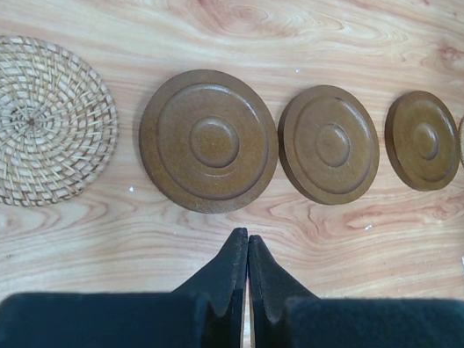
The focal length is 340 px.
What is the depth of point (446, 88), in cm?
40.9
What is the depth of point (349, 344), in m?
0.031
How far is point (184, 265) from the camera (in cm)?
25.2
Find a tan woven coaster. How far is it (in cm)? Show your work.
Location: (41, 121)
Endpoints: (39, 40), (39, 205)
Apparent size = 205 - 40 = 165 px
Real size ≈ 10.6 cm
Distance = focal length × real size / apparent size = 340 × 10.6 / 165 = 21.8 cm
